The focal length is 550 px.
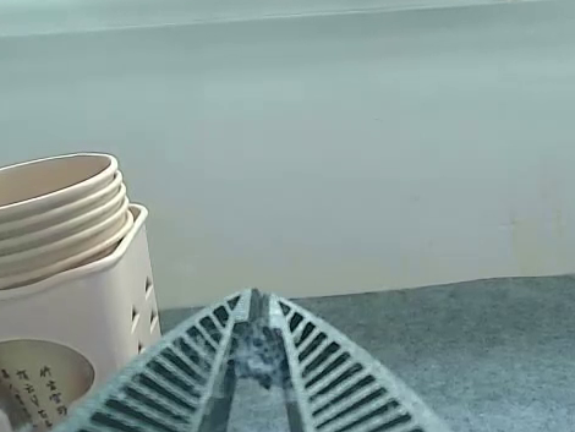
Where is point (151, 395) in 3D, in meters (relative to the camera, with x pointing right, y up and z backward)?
(-0.023, -0.030, -0.095)

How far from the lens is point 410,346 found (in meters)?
0.41

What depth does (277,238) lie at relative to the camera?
1.584ft

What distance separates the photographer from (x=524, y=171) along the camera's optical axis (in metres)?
0.47

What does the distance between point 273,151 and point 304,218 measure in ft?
0.21

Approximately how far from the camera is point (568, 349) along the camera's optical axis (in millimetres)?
393

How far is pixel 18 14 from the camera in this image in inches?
15.67

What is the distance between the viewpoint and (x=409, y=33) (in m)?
0.42

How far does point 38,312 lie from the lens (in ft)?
0.64

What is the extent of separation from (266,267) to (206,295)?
2.37 inches

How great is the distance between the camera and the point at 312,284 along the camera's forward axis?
0.50 meters

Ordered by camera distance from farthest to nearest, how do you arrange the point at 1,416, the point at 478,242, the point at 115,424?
the point at 478,242 → the point at 1,416 → the point at 115,424

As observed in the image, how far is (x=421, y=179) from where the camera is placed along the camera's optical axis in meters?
0.47

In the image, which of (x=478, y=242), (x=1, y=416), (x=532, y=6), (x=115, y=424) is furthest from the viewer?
(x=478, y=242)

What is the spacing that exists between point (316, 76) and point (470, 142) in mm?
141

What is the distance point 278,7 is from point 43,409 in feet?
0.99

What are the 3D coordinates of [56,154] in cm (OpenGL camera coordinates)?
(-18.9, 5.0, -45.5)

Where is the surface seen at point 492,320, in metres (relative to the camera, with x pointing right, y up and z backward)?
(0.162, -0.082, -0.437)

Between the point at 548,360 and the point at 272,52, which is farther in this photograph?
the point at 272,52

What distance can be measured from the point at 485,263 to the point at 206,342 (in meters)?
0.43

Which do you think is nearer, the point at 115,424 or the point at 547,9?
the point at 115,424

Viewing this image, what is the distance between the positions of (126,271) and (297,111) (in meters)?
0.27

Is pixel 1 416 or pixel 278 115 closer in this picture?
pixel 1 416
